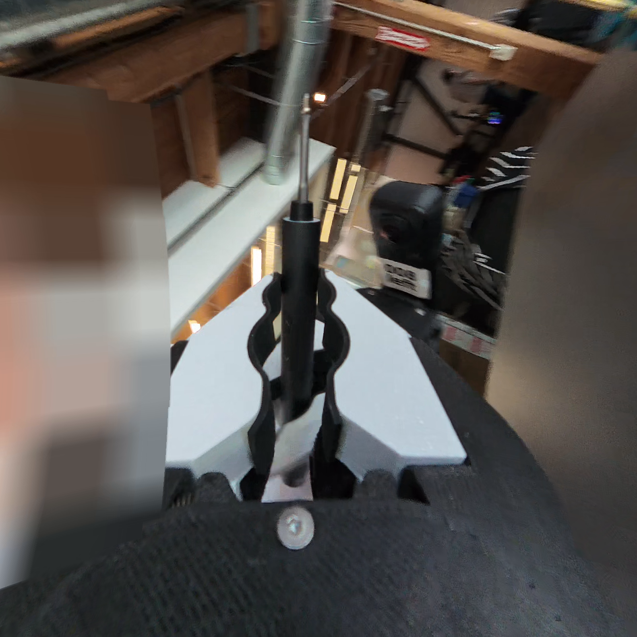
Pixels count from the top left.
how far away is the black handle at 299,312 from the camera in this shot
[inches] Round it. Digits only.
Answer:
6
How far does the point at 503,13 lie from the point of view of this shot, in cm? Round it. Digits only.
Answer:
388
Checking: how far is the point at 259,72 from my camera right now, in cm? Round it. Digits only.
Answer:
301
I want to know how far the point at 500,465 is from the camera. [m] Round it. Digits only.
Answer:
0.07
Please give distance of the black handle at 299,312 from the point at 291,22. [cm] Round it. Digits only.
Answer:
314
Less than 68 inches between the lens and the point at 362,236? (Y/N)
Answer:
N.
